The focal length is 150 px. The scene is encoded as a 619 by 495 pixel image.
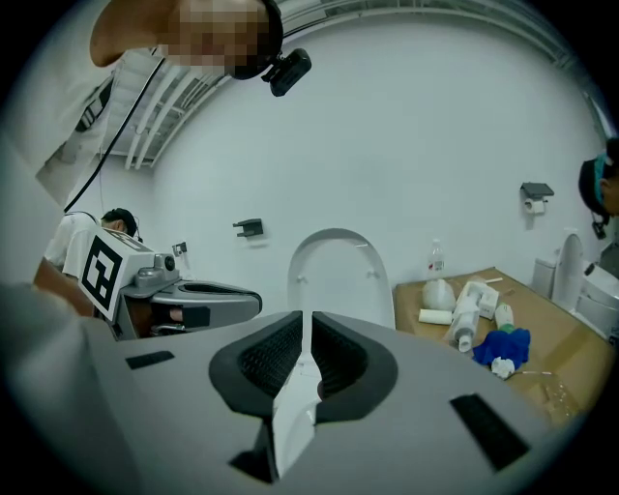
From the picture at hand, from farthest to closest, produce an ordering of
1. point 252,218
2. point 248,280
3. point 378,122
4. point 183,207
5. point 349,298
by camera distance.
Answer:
point 183,207
point 248,280
point 252,218
point 378,122
point 349,298

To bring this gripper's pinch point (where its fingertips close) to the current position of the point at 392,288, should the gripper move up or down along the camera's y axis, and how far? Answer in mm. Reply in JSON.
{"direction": "down", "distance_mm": 174}

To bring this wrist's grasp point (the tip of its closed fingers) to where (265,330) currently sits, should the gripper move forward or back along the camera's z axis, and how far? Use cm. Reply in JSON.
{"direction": "back", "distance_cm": 3.0}

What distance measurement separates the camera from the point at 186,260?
4.522 ft

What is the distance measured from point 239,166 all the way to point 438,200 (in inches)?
46.79

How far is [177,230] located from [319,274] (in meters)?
1.815

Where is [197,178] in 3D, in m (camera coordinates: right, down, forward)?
(-1.004, -0.602, 1.102)

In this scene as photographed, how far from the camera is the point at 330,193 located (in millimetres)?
712

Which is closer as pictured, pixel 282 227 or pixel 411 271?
pixel 411 271

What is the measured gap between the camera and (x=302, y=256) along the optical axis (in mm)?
547

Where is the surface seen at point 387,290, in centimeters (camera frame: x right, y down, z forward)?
(26.1, 15.2, 42.6)

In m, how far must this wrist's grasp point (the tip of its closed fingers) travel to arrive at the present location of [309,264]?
0.435

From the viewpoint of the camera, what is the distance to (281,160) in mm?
779

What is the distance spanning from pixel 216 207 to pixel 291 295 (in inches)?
38.28

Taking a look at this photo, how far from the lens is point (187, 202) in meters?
1.227

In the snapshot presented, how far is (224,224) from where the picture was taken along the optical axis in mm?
1033

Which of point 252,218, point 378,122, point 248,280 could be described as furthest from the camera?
point 248,280

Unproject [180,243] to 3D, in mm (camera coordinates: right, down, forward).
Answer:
(-1394, -3, 1323)

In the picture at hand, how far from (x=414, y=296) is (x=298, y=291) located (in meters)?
0.477

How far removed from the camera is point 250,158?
85.6cm

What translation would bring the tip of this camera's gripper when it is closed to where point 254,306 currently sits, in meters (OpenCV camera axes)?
(-0.044, 0.009, 0.026)

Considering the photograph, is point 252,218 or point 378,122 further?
point 252,218

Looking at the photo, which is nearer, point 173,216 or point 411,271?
point 411,271

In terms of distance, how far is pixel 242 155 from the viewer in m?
0.878

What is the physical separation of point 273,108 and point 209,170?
718 millimetres

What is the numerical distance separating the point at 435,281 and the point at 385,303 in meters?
0.218

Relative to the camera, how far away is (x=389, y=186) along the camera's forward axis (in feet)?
1.970
